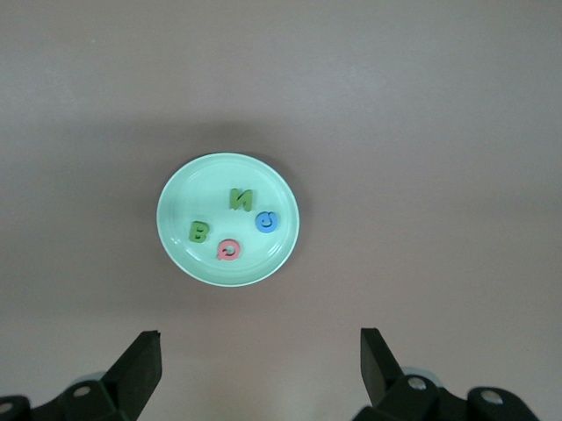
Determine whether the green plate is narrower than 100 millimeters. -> No.
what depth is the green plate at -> 496 millimeters.
